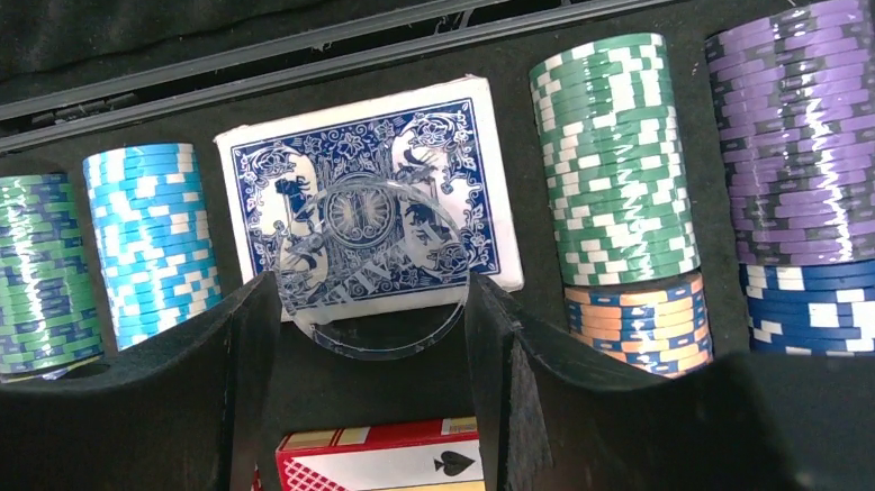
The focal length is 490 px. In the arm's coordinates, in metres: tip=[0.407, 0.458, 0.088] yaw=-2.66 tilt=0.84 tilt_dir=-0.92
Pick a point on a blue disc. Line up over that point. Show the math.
Blue disc: pixel (849, 269)
Where the gripper would land: (376, 281)
Gap right in the image ≈ 0.128 m
Gap up in the image ≈ 0.007 m
Image right, in the arm's axes = (cos(yaw), sin(yaw)) = (cos(-2.66), sin(-2.66)) = (-0.886, -0.463)
Image up, in the arm's axes = (-sin(yaw), cos(yaw)) = (0.463, -0.886)
Move = gap right × image right + gap up × image up = 0.128 × (-0.886, -0.463) + 0.007 × (0.463, -0.886) = (-0.110, -0.065) m
Goal = tip + move = (0.407, 0.458) + (-0.110, -0.065) = (0.297, 0.393) m
Distance to move = √((-0.110)² + (-0.065)²) = 0.128 m
Lined up to begin with (within 0.02 m)? 0.128 ≥ 0.02, so no
